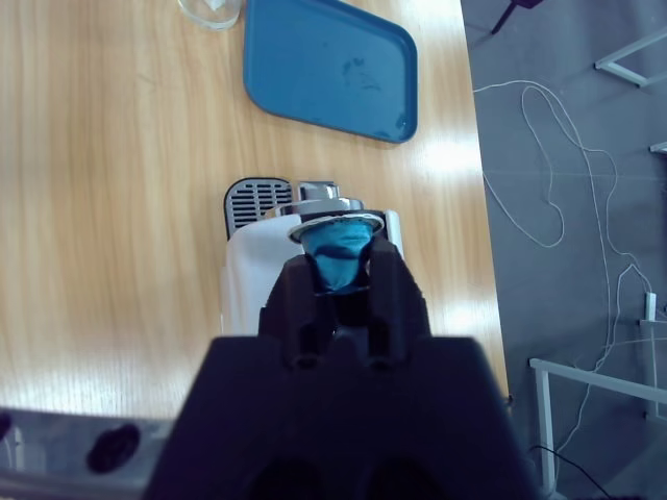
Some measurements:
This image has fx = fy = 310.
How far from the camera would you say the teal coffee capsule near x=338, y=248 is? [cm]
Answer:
10.6
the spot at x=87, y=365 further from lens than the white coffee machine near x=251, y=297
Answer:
Yes.
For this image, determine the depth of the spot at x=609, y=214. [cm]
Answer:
206.2
